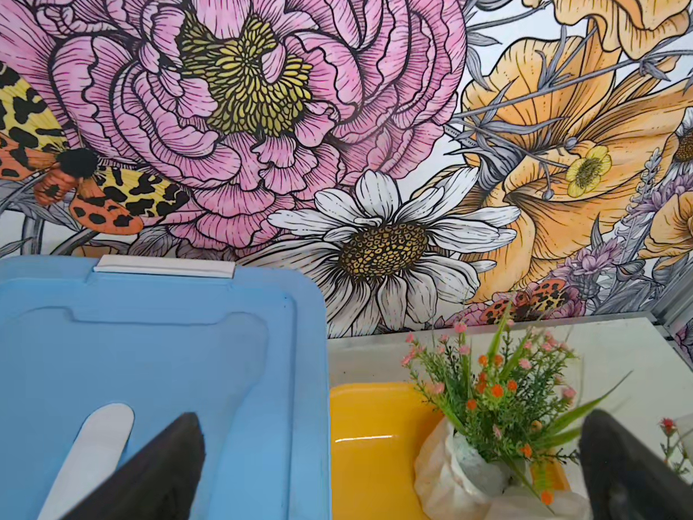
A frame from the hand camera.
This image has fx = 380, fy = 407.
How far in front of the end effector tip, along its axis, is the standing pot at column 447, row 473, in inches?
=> approximately 5.9 inches
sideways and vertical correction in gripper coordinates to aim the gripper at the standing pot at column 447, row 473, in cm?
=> 4.6 centimetres right, then 26.1 centimetres down
